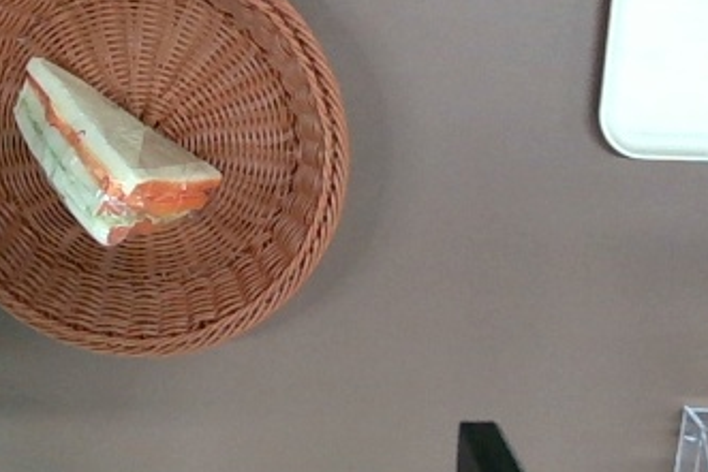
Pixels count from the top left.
A hand reaching in from which edge of the photo is less likely to knock the sandwich, right or left? right
If you cut the picture in two and binned the half without the sandwich, which half, right or left, did you bin? right
